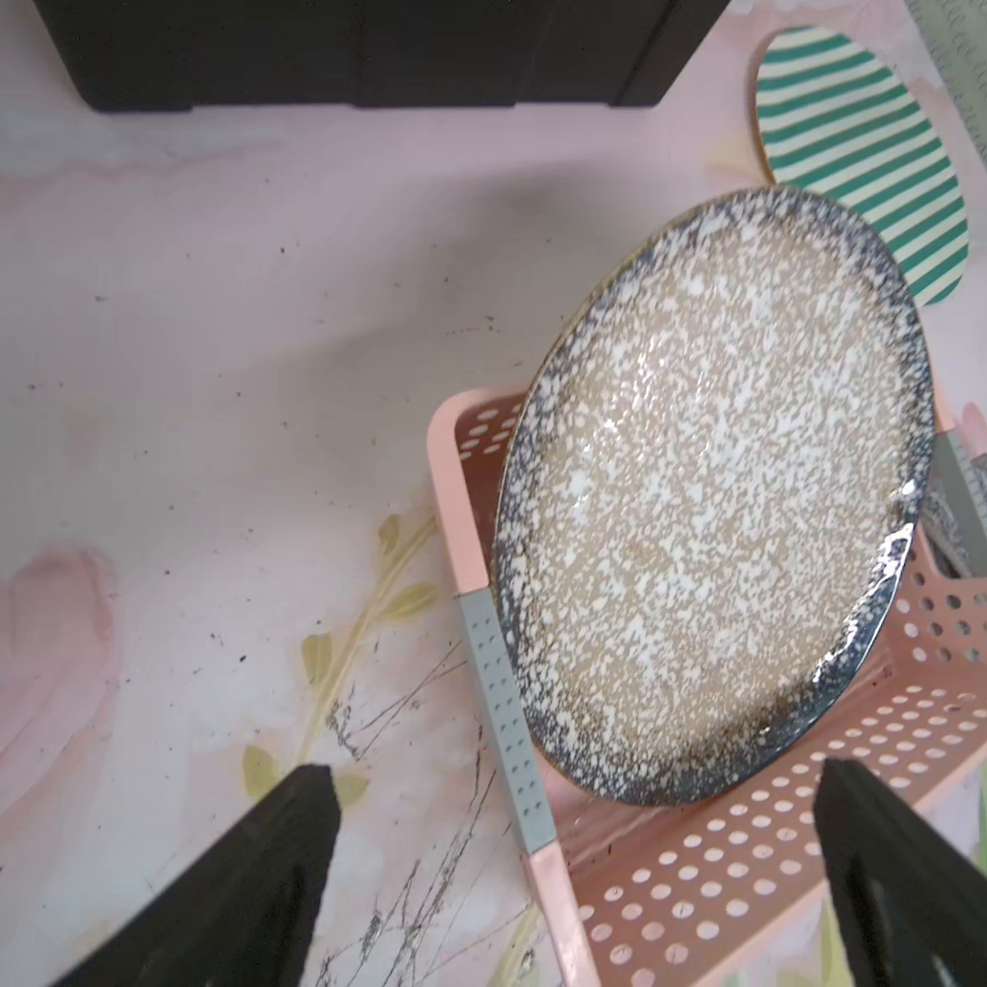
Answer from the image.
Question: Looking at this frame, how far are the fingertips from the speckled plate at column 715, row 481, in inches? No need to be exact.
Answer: Approx. 7 in

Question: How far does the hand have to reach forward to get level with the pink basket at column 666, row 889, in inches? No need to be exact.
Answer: Approx. 3 in

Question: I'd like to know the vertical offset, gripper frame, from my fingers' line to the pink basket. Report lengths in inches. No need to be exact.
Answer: Down by 6 in

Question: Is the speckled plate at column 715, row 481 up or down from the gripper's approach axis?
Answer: Down

